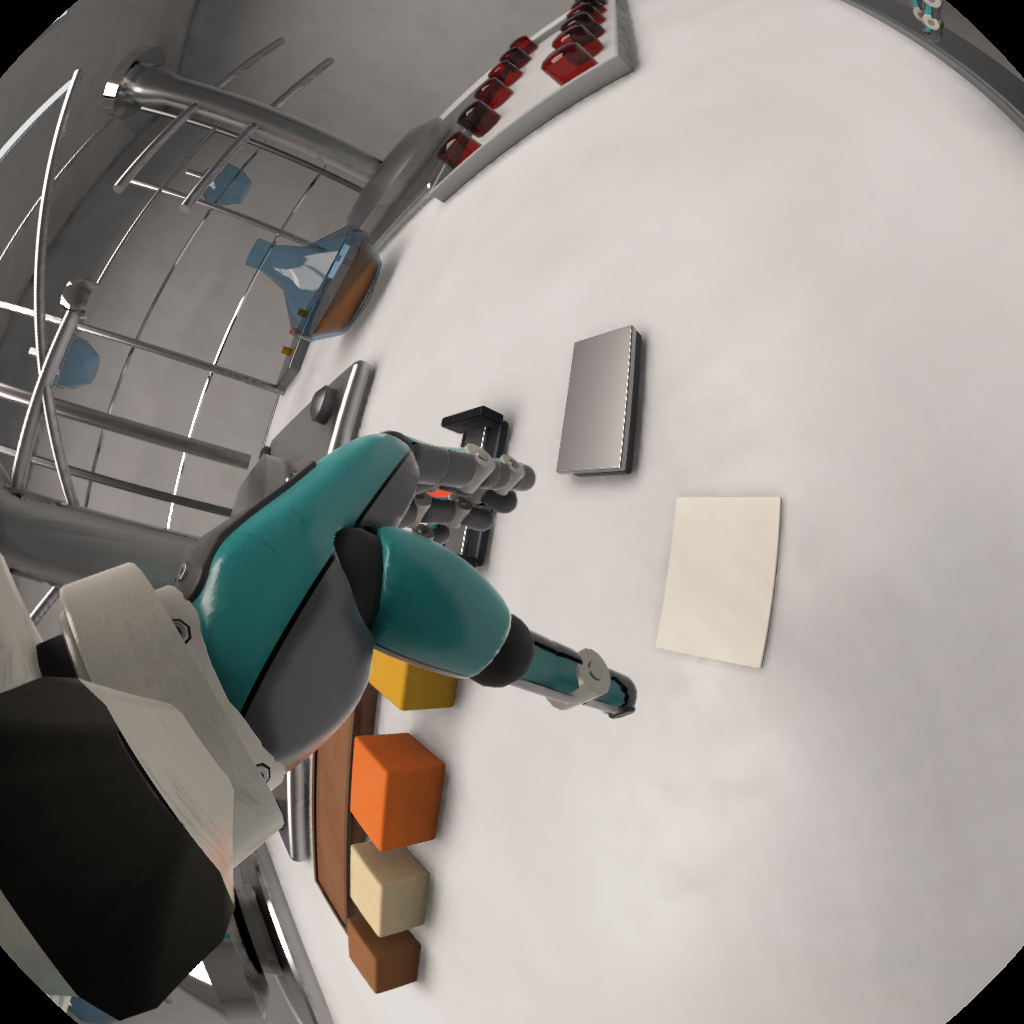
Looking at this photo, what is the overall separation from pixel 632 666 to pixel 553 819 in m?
0.104

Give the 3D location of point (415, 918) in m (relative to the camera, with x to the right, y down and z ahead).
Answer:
(-0.085, 0.357, 0.219)

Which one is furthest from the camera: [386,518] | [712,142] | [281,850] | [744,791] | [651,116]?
[281,850]

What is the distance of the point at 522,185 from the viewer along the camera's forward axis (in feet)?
1.236

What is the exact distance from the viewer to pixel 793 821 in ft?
0.324

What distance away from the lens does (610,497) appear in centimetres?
20.7

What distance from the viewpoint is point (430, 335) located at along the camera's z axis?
0.432 m

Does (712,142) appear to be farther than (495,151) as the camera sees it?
No

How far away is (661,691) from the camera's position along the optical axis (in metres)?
0.161

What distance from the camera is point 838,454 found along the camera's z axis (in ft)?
0.410

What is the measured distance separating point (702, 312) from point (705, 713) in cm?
19.9

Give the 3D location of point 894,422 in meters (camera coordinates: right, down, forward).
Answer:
(0.152, -0.036, 0.107)

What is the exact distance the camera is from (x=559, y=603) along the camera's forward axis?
0.216 meters

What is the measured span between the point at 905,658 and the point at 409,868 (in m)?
0.363

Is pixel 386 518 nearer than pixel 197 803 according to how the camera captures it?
No

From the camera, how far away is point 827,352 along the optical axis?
0.431 feet

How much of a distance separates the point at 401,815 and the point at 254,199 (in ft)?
15.830

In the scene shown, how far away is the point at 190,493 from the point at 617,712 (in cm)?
368.4

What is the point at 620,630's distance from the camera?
0.185 metres

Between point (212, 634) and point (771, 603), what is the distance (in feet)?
0.555

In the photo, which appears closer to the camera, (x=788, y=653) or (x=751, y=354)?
(x=788, y=653)

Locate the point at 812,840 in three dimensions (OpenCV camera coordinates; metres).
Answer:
(0.118, 0.129, 0.089)

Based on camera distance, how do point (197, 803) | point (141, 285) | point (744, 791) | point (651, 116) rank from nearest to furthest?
point (197, 803)
point (744, 791)
point (651, 116)
point (141, 285)
